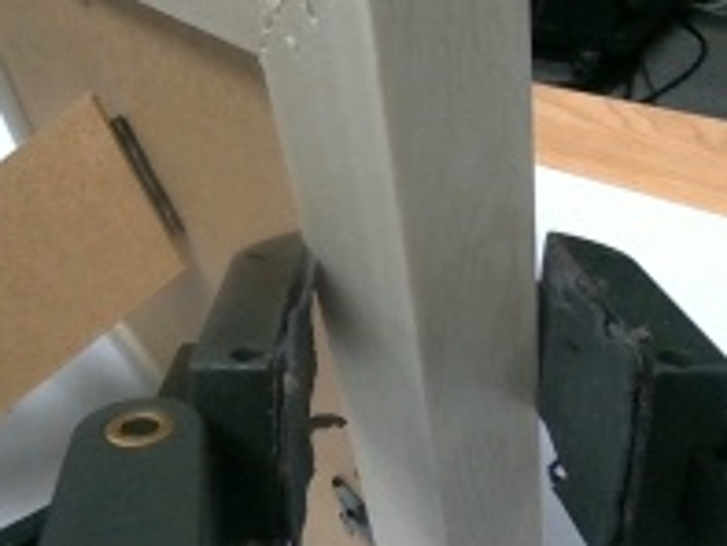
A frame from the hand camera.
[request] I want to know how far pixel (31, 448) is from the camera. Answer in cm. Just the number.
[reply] 30.0
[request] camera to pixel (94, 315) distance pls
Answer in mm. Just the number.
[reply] 198
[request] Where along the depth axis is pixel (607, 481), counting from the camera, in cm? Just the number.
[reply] 7.8
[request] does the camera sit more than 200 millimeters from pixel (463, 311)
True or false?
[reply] False.
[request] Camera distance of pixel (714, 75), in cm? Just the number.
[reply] 161.5
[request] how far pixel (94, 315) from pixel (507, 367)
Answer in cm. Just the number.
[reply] 13.3
